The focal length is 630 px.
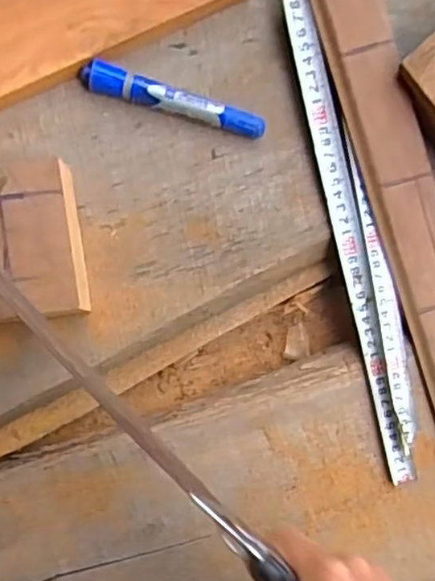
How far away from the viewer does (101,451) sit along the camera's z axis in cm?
49.2

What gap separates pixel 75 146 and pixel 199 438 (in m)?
0.242

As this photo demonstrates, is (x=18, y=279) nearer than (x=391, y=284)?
Yes

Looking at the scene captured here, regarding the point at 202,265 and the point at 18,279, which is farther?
the point at 202,265

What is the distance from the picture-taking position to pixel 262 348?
0.540m

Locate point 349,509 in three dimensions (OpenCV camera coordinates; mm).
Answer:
(110, 183, 501)

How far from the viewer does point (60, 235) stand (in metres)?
0.454

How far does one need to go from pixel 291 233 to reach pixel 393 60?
0.145 meters

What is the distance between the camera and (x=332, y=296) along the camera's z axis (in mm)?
542

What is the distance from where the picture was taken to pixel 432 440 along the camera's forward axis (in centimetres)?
50.4

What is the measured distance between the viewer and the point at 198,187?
1.665ft

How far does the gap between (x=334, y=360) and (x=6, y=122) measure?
30.9 centimetres

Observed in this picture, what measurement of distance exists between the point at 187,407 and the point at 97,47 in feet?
0.894

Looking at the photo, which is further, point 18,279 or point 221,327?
point 221,327

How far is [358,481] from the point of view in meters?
0.503

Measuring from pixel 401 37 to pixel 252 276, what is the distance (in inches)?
8.76

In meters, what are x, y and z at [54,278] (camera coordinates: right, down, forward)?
(-0.112, -0.006, 0.448)

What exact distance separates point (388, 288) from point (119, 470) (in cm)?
25.9

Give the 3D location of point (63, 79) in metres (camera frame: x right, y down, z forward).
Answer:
(-0.110, -0.149, 0.497)

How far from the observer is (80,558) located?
1.608ft

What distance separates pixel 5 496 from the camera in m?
0.485
